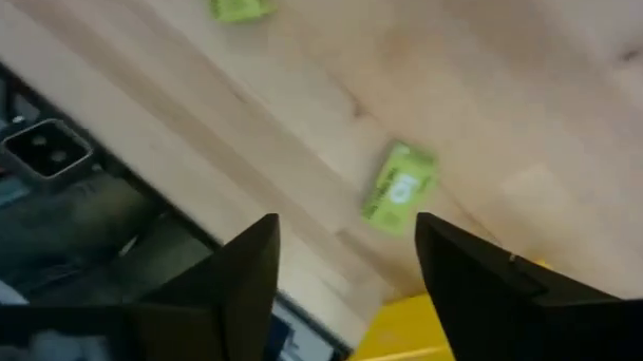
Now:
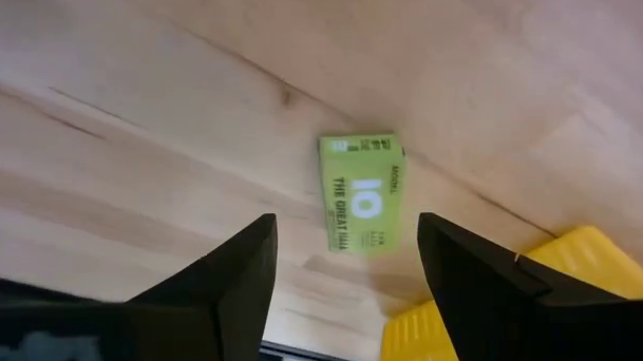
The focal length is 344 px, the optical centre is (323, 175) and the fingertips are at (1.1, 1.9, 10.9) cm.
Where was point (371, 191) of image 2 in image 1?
[408, 185]
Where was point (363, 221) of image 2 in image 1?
[392, 203]
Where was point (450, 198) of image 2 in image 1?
[446, 209]
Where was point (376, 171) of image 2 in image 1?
[417, 174]
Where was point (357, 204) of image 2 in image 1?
[395, 190]
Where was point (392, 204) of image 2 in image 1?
[414, 199]
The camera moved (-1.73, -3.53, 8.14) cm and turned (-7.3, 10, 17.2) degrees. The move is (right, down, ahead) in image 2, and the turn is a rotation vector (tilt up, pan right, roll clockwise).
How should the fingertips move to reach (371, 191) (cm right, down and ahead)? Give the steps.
In image 1: (408, 185)
Lens distortion: small
Without the rotation = (408, 185) rotated by (7.3, -10, -17.2) degrees = (340, 126)
Disparity in y = 126 − 191 = -65 px
Pixels from centre = 126 − 175 = -49 px
Depth = (focal length × move down − pixels from centre × move ahead) / disparity = (344 × (-3.53) − (-49) × 8.14) / (-65) = (-1214.32 − (-398.86)) / (-65) = -815.46 / (-65) = 12.5 cm
Right of the camera = (x − centre x) × depth / focal length = (371 − 323) × 12.5 / 344 = 1.7 cm
Down from the camera = (y − centre y) × depth / focal length = (191 − 175) × 12.5 / 344 = 0.6 cm
From the fingertips = (right, down, depth) − fingertips = (1.7, 0.6, 12.5) − (1.1, 1.9, 10.9) = (0.6, -1.3, 1.6) cm
Between the fingers? no
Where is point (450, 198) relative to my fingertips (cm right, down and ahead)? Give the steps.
In image 1: (446, 209)
Lens distortion: small
Without the rotation = (446, 209) rotated by (7.3, -10, -17.2) degrees = (380, 138)
Disparity in x = 380 − 450 = -70 px
Pixels from centre = 380 − 323 = 57 px
Depth = (focal length × move right − pixels from centre × move ahead) / disparity = (344 × (-1.73) − 57 × 8.14) / (-70) = (-595.12 − 463.98) / (-70) = -1059.1 / (-70) = 15.1 cm
Right of the camera = (x − centre x) × depth / focal length = (450 − 323) × 15.1 / 344 = 5.6 cm
Down from the camera = (y − centre y) × depth / focal length = (198 − 175) × 15.1 / 344 = 1.0 cm
From the fingertips = (right, down, depth) − fingertips = (5.6, 1.0, 15.1) − (1.1, 1.9, 10.9) = (4.5, -0.9, 4.2) cm
Between the fingers? no
